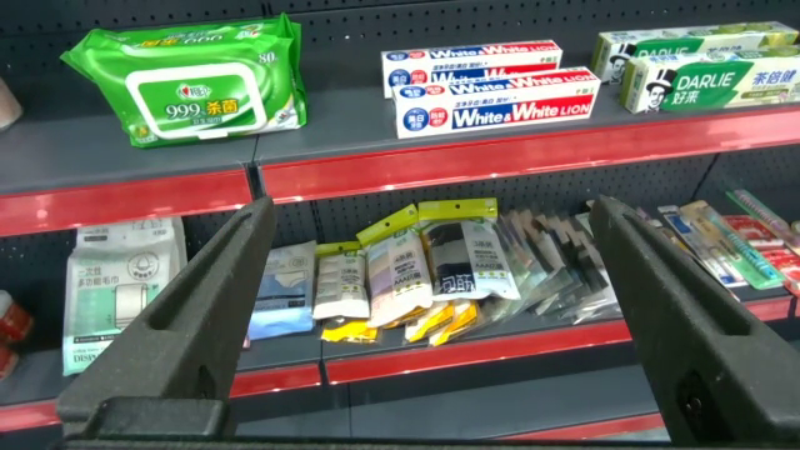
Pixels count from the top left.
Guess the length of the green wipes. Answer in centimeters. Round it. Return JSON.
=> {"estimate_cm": 19}
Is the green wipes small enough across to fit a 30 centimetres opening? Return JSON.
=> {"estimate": true}
